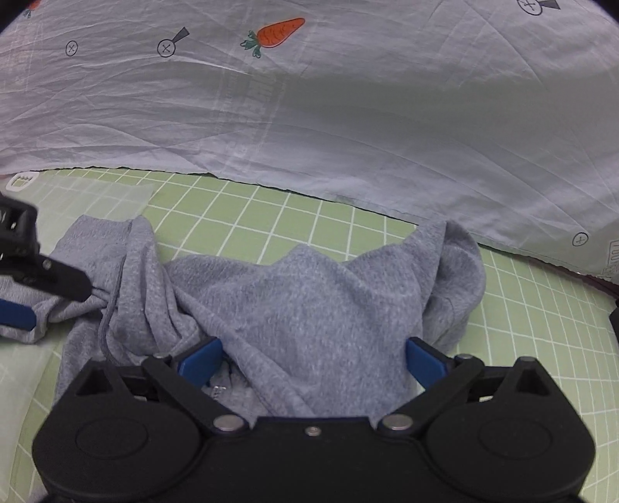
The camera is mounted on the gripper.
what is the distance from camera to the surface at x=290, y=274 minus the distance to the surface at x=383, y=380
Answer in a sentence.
My estimate is 2.7 cm.
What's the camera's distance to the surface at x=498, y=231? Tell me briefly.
Looks like 31.4 cm.
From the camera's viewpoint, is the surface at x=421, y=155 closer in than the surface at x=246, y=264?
No
